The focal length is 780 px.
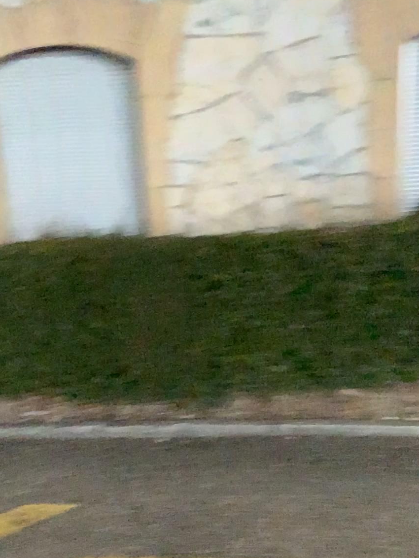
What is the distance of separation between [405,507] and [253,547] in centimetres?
56

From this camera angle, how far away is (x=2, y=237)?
3.70m

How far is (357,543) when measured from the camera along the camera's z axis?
2449mm

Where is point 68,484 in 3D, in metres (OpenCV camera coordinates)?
(-0.54, 0.79, 2.93)

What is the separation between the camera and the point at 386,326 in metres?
3.19

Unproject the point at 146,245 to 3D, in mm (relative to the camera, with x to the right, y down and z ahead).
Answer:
(-263, -141, 3274)

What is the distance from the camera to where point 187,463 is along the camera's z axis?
9.99 feet

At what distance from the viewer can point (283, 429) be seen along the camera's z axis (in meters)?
3.28

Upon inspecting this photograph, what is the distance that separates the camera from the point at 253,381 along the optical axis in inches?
131

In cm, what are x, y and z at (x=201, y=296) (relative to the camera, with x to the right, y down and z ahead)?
(-3, 7, 327)

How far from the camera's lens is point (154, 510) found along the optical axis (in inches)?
107

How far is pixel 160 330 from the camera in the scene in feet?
10.9

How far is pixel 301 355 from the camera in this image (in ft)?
10.8
